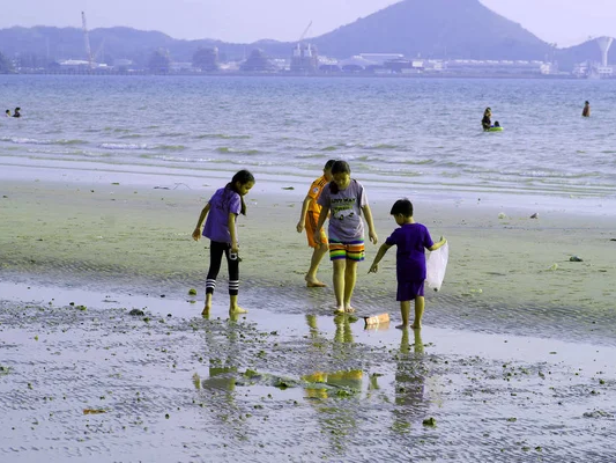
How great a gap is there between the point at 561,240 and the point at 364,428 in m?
14.3

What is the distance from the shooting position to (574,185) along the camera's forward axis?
4194 centimetres

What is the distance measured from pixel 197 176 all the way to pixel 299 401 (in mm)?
32629

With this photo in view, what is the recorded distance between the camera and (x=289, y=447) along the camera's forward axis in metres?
9.71

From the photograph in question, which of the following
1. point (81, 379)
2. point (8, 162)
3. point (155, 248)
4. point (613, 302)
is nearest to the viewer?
point (81, 379)

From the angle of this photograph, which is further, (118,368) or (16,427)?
(118,368)

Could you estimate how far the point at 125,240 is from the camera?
2324 cm

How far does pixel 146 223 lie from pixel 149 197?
7.07 m

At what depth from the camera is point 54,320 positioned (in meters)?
15.2

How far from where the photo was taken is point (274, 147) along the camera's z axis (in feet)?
215

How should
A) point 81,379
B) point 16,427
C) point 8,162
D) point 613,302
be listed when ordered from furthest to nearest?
point 8,162
point 613,302
point 81,379
point 16,427

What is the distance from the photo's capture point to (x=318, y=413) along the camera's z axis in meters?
10.8

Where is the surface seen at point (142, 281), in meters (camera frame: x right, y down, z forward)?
(-1.55, 0.47, 18.84)

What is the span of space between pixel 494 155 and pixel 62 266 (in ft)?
129

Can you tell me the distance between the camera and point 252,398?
11283mm

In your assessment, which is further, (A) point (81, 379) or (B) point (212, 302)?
(B) point (212, 302)

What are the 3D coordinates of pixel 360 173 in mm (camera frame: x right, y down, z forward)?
(1231, -1381, 47651)

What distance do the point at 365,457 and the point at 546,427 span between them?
52.0 inches

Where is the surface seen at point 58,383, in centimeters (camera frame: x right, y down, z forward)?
(-145, 88, 1167)

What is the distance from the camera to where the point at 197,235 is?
1694 cm

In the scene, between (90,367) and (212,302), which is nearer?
(90,367)

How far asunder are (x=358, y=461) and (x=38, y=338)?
4970 millimetres

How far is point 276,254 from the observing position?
21736mm
